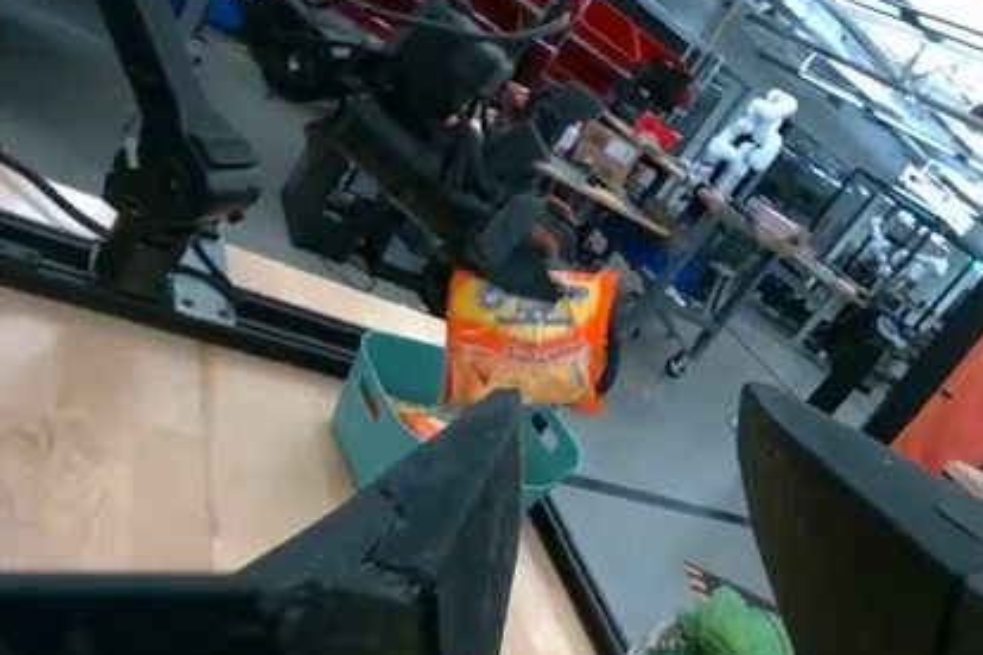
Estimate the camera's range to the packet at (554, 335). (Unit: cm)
About 53.0 cm.
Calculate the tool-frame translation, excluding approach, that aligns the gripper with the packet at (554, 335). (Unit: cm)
Move 1.1 cm to the left and 16.4 cm down.
